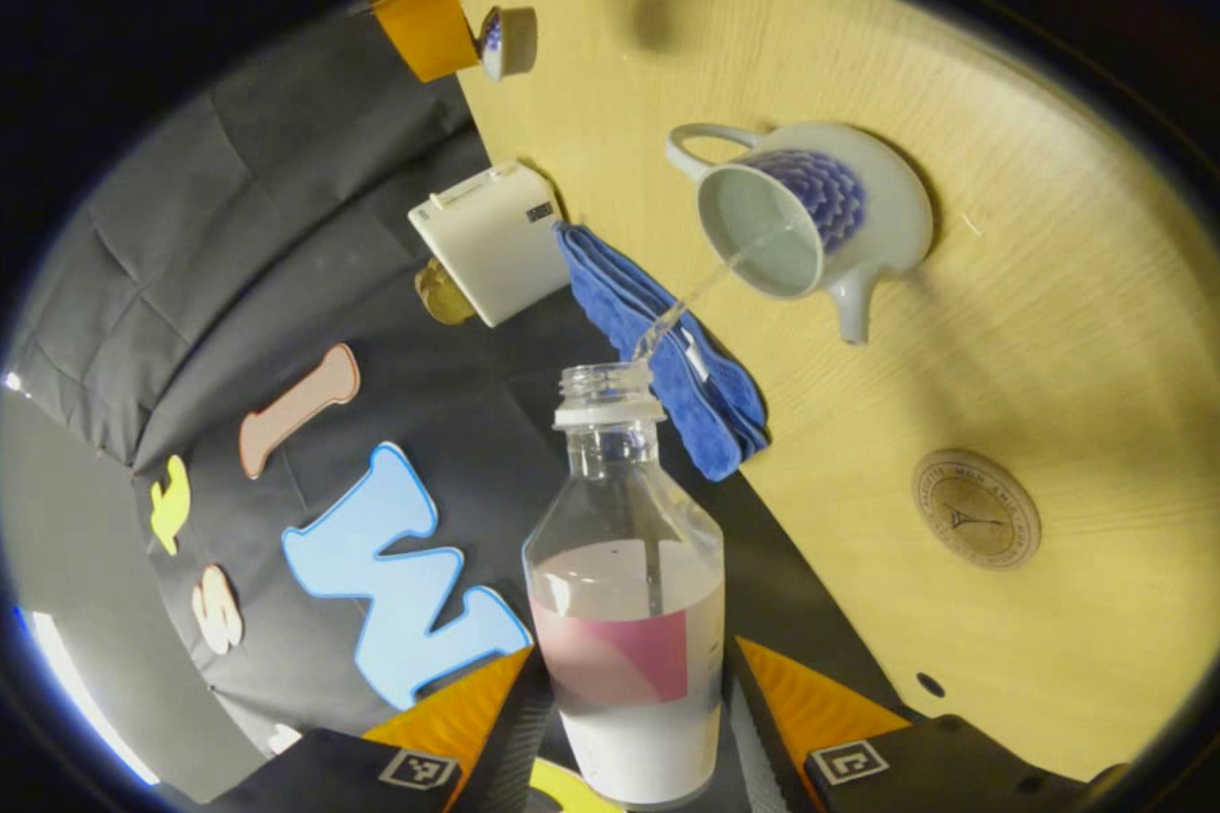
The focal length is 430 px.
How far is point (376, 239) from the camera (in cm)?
58.6
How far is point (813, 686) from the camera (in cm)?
9.5
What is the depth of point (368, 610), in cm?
51.1
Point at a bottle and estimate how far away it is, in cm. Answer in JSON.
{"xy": [626, 541], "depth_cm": 10.3}
